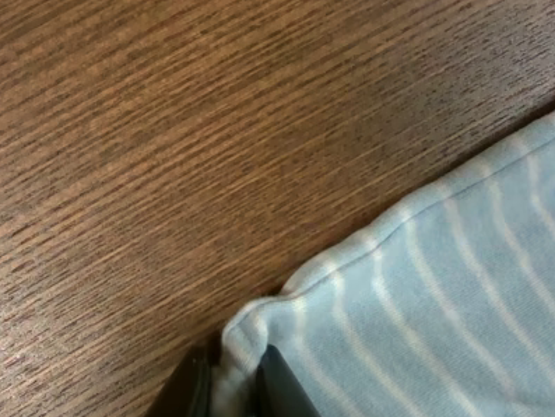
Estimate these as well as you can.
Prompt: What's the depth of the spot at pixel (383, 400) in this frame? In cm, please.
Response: Its depth is about 10.4 centimeters.

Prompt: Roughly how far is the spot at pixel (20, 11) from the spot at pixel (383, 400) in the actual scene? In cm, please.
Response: About 12.0 centimeters, straight-line.

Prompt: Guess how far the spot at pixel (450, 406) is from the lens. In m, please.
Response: Close to 0.107 meters.

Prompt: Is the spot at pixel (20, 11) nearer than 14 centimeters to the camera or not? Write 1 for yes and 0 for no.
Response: 1

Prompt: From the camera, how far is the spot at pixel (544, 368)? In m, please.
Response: Approximately 0.110 meters.

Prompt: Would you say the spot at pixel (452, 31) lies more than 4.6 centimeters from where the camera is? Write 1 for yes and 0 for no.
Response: 1

